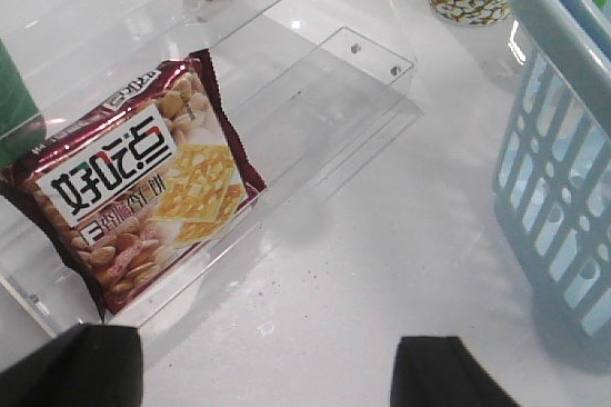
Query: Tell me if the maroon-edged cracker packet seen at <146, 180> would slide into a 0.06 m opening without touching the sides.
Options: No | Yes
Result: No
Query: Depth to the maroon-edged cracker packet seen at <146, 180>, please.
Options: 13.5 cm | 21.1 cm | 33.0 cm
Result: 33.0 cm
